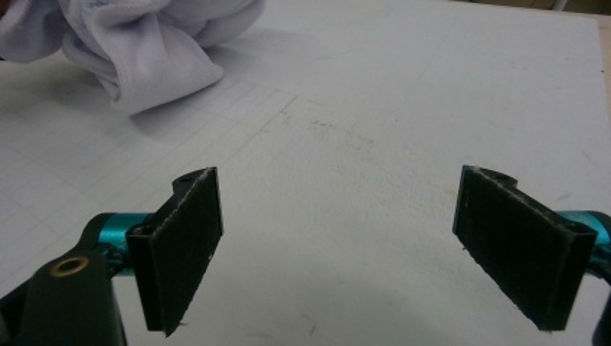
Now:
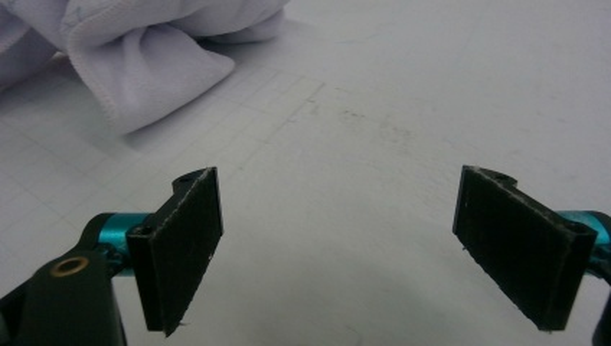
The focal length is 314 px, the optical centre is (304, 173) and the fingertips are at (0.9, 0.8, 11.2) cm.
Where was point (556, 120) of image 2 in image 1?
[507, 128]
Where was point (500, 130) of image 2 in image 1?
[455, 137]
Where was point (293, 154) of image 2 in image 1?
[263, 161]
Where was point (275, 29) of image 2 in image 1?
[255, 47]
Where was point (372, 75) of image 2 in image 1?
[341, 88]
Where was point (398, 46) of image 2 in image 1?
[367, 62]
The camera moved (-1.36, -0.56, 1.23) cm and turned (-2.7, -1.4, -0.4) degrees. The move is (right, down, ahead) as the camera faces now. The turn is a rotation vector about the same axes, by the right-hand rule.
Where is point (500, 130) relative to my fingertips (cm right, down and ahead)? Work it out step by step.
Same point in image 1: (455, 137)
Lens distortion: small
Without the rotation = (455, 137) rotated by (2.7, 1.4, 0.4) degrees = (466, 122)
Disparity in x = 466 - 500 = -34 px
Pixels from centre = 466 - 304 = 162 px
Depth = (focal length * move right - pixels from centre * move ahead) / disparity = (314 * (-1.36) - 162 * 1.23) / (-34) = (-427.04 - 199.26) / (-34) = -626.3 / (-34) = 18.4 cm
Right of the camera = (x - centre x) * depth / focal length = (500 - 304) * 18.4 / 314 = 11.5 cm
Down from the camera = (y - centre y) * depth / focal length = (130 - 173) * 18.4 / 314 = -2.5 cm
From the fingertips = (right, down, depth) - fingertips = (11.5, -2.5, 18.4) - (0.9, 0.8, 11.2) = (10.6, -3.3, 7.2) cm
Would the fingertips close on that exact spot? no
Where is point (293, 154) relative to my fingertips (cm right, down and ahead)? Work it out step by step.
Same point in image 1: (263, 161)
Lens distortion: small
Without the rotation = (263, 161) rotated by (2.7, 1.4, 0.4) degrees = (271, 146)
Disparity in x = 271 - 293 = -22 px
Pixels from centre = 271 - 304 = -33 px
Depth = (focal length * move right - pixels from centre * move ahead) / disparity = (314 * (-1.36) - (-33) * 1.23) / (-22) = (-427.04 - (-40.59)) / (-22) = -386.45 / (-22) = 17.6 cm
Right of the camera = (x - centre x) * depth / focal length = (293 - 304) * 17.6 / 314 = -0.6 cm
Down from the camera = (y - centre y) * depth / focal length = (154 - 173) * 17.6 / 314 = -1.1 cm
From the fingertips = (right, down, depth) - fingertips = (-0.6, -1.1, 17.6) - (0.9, 0.8, 11.2) = (-1.5, -1.9, 6.4) cm
Would the fingertips close on that exact spot? no
